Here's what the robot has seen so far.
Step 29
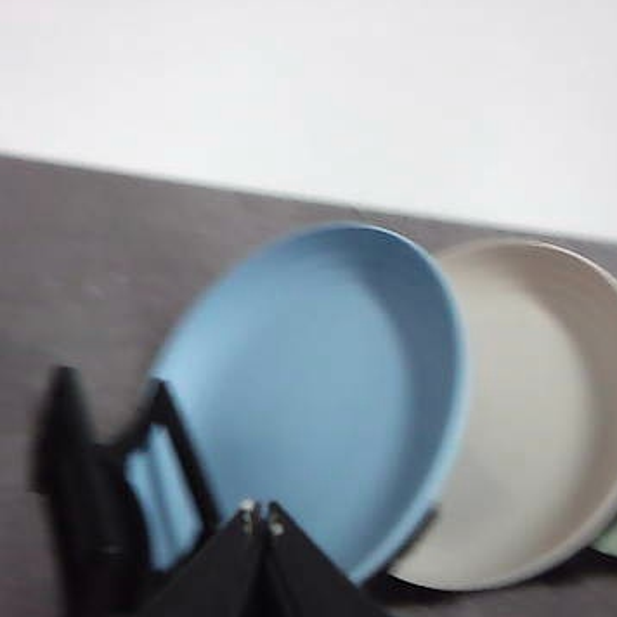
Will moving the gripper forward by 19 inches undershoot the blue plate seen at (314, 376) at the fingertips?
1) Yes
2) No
2)
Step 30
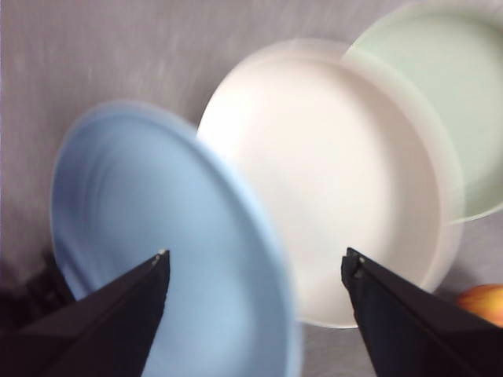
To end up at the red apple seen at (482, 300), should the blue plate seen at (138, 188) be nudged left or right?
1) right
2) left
1)
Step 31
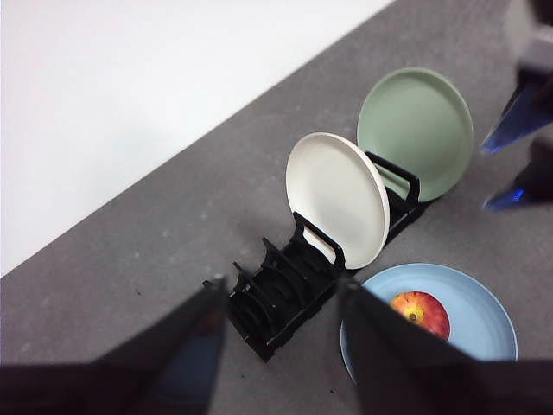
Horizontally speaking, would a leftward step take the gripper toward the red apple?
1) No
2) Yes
1)
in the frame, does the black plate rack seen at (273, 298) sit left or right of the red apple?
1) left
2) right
1)
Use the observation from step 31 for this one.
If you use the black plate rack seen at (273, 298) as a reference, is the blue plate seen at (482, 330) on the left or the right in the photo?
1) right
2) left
1)
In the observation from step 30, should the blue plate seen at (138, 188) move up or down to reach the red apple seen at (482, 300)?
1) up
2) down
2)
